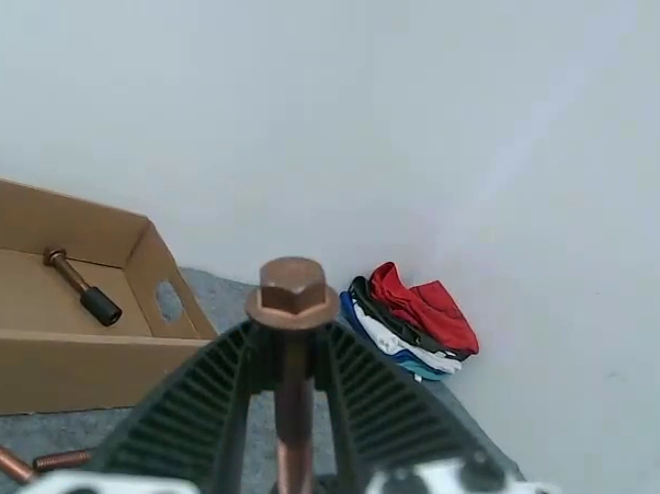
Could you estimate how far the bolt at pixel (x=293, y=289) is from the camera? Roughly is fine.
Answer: 11 centimeters
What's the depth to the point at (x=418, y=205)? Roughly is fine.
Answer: 75 centimeters
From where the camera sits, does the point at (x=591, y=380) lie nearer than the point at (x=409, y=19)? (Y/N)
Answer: N
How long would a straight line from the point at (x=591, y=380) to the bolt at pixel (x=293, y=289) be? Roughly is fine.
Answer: 65 centimeters
